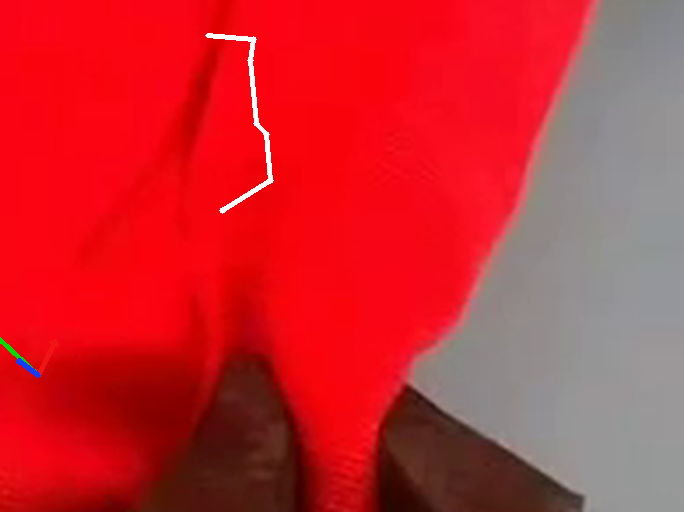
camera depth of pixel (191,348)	0.11 m
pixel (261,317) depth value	0.10 m
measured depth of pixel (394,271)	0.10 m
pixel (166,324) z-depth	0.11 m
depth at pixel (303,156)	0.11 m
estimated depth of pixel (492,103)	0.11 m
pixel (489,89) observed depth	0.11 m
